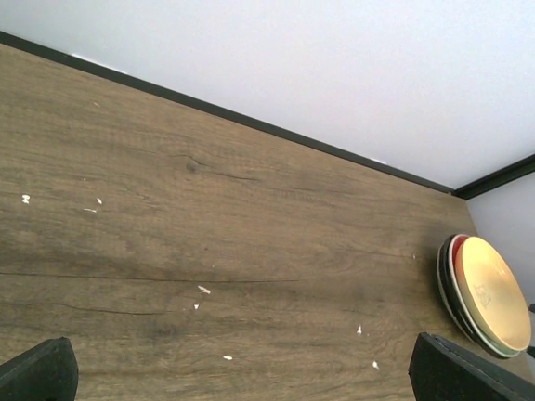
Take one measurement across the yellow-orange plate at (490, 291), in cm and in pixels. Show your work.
True span ≈ 19.5 cm
Edges: (465, 241), (519, 350)
Span in pixels = √((519 - 465)² + (350 - 241)²) = 122 px
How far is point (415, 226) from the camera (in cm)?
67.3
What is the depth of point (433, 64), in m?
0.513
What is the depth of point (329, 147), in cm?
64.8
